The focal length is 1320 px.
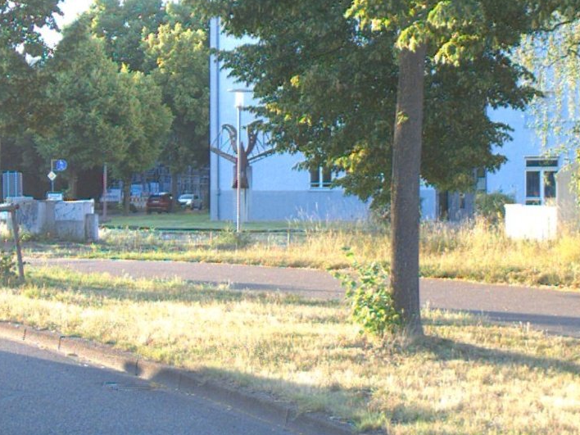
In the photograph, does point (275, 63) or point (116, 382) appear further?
point (275, 63)

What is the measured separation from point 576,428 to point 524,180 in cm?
5311

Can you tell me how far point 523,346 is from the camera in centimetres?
1211

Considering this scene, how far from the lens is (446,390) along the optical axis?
9.17m

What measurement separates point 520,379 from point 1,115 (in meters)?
12.1

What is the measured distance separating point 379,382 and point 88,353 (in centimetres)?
379

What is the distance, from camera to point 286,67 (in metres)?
25.8

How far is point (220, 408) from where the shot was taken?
9330 millimetres

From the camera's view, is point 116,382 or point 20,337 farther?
point 20,337

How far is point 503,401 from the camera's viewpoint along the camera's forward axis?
8833mm

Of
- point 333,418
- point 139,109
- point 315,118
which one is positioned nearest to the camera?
point 333,418

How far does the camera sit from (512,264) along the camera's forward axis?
21098mm

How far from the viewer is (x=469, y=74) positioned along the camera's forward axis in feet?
80.1

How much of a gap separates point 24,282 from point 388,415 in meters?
12.0

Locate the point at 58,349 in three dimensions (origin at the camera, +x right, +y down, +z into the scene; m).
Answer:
(-2.24, 1.22, 12.70)

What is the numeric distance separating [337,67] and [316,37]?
59.6 inches

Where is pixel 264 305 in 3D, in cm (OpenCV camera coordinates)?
(-32, 101, 1608)

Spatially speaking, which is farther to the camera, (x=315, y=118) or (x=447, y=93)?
(x=315, y=118)

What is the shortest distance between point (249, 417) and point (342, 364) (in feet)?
5.63

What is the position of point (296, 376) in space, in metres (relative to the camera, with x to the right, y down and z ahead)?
(0.04, 1.11, 9.72)

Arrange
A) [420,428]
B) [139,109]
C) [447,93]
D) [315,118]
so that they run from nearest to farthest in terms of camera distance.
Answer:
[420,428]
[447,93]
[315,118]
[139,109]

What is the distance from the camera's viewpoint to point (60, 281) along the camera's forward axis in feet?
64.7

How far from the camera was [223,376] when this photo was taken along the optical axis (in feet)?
34.0
